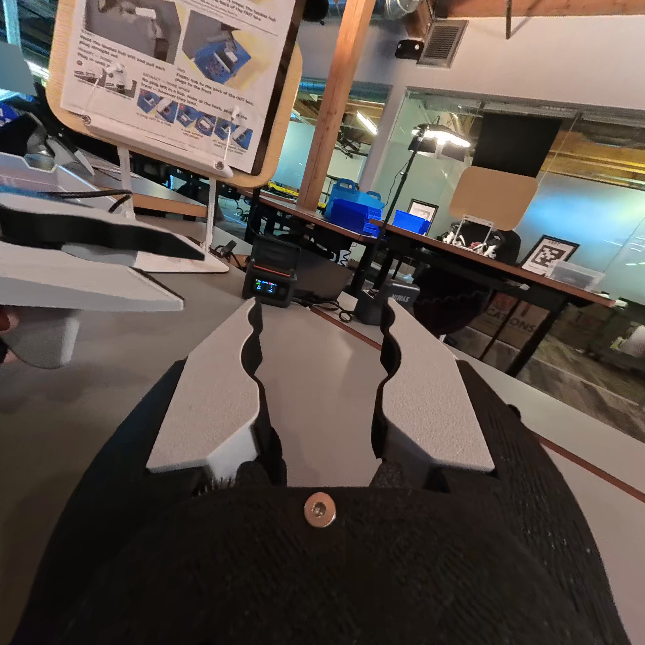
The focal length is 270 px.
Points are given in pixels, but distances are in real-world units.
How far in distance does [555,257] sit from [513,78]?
87.09 inches

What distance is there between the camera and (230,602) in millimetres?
40

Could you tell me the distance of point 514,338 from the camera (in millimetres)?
3351

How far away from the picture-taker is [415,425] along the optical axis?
0.229 feet

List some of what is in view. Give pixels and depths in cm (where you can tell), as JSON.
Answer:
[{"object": "white stand", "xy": [128, 138], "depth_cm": 39.4}, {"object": "dark dock", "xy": [380, 303]}, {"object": "small lit screen", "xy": [270, 284], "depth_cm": 40.8}]

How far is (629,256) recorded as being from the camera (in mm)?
2628

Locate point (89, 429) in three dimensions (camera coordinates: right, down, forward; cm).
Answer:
(-14.6, 6.7, 17.0)

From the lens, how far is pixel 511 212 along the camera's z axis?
1.285 meters

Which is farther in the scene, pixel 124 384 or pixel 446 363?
pixel 124 384

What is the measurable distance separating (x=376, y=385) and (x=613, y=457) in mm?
308

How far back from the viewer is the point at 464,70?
300.6 centimetres

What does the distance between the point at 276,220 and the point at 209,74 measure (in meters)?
1.800

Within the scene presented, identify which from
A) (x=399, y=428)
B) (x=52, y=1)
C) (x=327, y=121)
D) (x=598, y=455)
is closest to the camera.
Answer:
(x=399, y=428)

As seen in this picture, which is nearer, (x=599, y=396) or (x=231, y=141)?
(x=231, y=141)

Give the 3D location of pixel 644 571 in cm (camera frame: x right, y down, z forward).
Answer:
(23.9, 18.4, 20.1)

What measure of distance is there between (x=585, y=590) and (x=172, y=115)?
22.62 inches

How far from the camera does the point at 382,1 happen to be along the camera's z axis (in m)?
2.517

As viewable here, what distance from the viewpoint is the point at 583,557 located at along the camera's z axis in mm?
47
